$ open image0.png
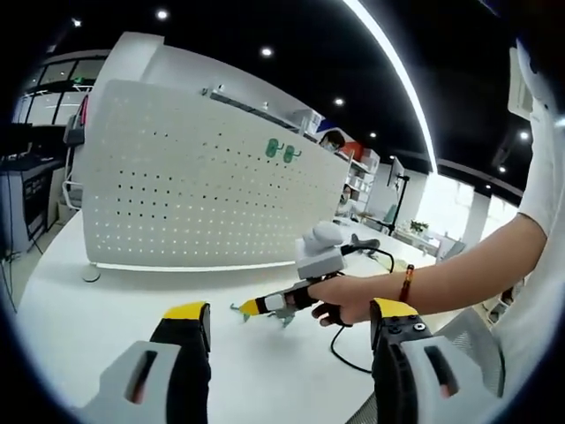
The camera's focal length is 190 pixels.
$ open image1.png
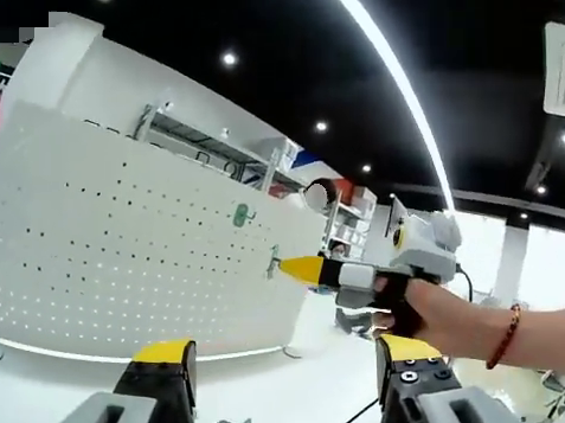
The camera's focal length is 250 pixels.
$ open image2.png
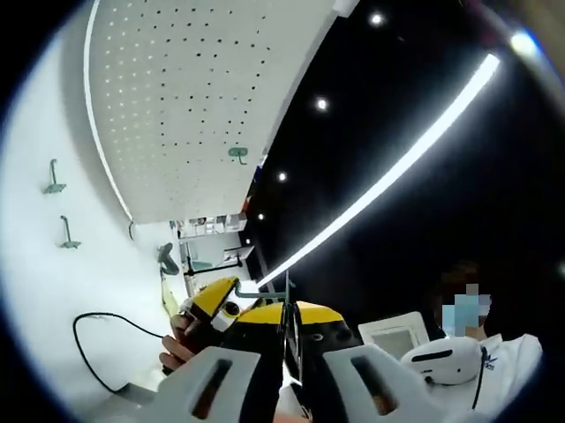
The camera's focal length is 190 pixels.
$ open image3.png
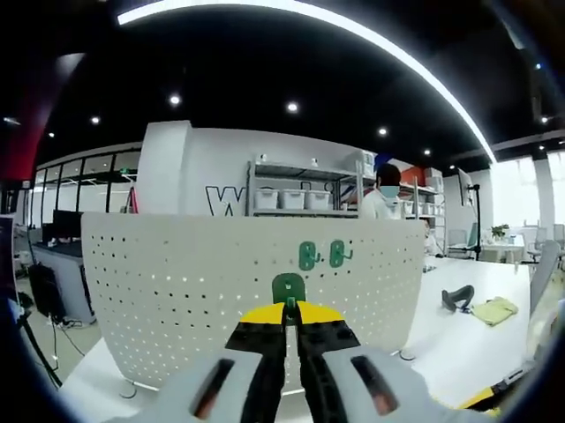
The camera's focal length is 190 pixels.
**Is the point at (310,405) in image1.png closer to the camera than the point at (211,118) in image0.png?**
Nope

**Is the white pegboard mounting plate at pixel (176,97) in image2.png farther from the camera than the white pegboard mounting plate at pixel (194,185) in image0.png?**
Nope

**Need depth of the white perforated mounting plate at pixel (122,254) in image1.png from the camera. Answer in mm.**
320mm

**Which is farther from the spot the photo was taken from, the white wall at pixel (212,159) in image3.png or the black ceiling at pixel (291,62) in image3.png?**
The white wall

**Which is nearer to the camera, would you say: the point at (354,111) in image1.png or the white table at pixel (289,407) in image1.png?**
The white table at pixel (289,407) in image1.png

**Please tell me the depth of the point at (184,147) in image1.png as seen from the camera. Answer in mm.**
2701mm

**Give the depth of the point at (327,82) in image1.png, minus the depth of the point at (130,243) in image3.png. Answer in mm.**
2528mm

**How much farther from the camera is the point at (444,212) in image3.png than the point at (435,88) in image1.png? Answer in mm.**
1213mm

